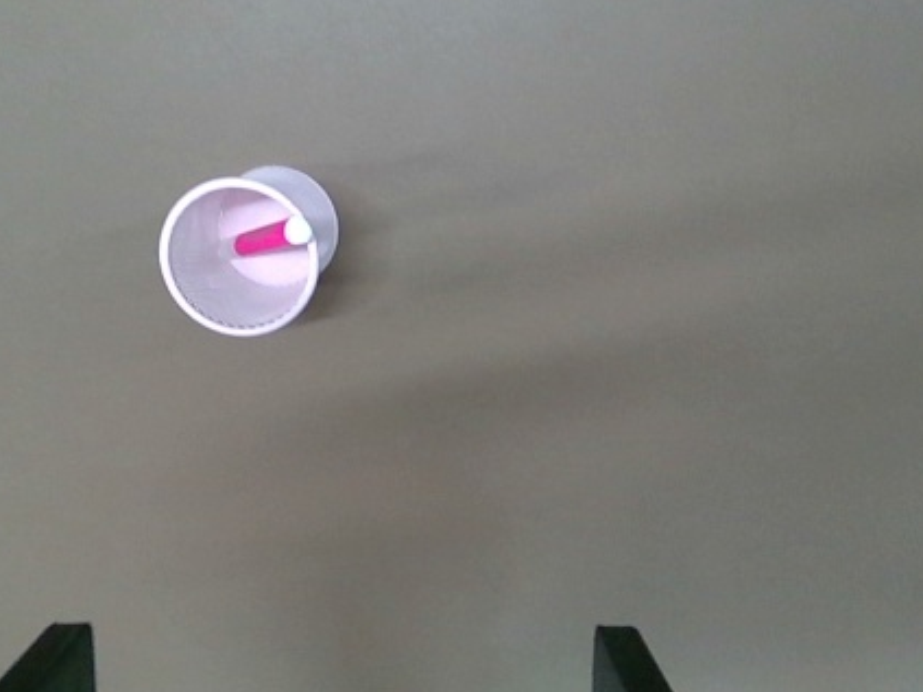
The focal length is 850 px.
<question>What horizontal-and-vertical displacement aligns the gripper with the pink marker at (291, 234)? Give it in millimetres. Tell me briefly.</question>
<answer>49 millimeters to the left and 83 millimeters up.</answer>
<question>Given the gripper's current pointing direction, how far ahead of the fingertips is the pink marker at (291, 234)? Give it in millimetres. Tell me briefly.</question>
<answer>Estimated 297 millimeters.</answer>
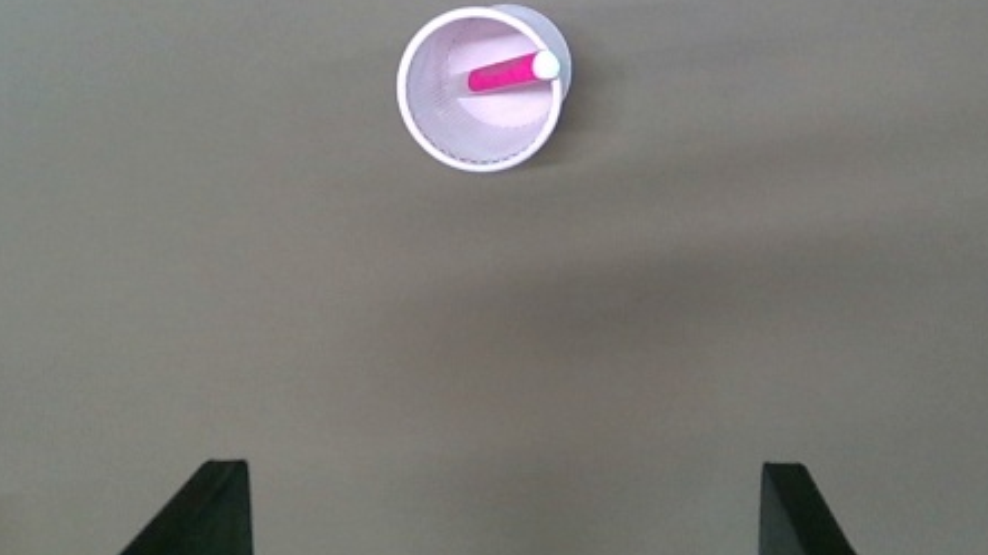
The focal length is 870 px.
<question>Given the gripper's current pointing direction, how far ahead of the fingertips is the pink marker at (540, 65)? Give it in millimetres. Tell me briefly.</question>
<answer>Estimated 288 millimeters.</answer>
